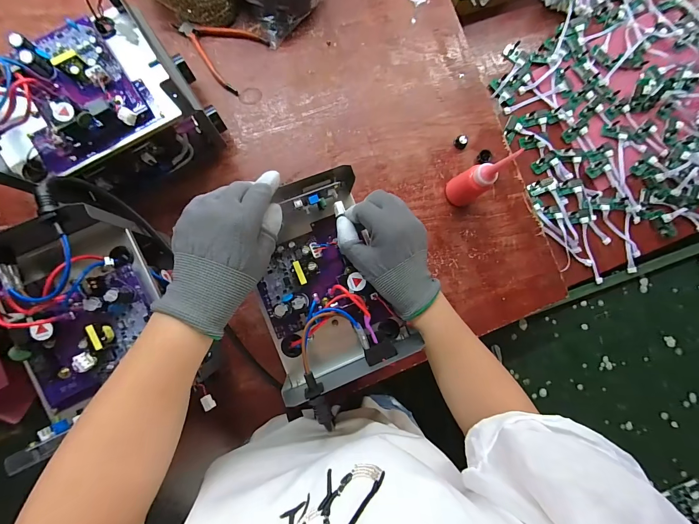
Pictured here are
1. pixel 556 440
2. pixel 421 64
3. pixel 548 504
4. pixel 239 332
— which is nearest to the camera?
pixel 548 504

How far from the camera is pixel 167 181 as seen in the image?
0.486 m

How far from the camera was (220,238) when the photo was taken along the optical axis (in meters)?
0.264

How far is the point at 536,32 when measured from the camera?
67.2 centimetres

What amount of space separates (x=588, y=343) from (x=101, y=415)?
791mm

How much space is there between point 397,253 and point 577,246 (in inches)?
20.30

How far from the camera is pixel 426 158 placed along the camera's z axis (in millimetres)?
543

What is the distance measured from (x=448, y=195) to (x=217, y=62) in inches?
17.01

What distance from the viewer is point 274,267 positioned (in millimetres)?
367

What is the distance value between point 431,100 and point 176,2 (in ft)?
1.377

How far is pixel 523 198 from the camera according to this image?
0.549 meters

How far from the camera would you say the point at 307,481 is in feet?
0.861

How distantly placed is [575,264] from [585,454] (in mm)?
521

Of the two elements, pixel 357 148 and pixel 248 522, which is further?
pixel 357 148

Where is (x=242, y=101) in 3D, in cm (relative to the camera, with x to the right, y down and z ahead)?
(-17.3, -26.0, 52.2)

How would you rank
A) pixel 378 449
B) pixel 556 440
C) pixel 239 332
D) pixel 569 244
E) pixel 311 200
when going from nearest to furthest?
1. pixel 556 440
2. pixel 378 449
3. pixel 311 200
4. pixel 239 332
5. pixel 569 244

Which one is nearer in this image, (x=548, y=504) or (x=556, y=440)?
(x=548, y=504)

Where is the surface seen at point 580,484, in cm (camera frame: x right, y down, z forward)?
(14.0, 13.5, 19.6)

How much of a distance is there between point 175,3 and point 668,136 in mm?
946

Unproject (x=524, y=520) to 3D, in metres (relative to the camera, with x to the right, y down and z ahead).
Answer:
(0.118, 0.174, 0.217)

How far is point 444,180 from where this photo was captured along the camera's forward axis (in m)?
0.543

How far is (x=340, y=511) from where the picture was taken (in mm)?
227
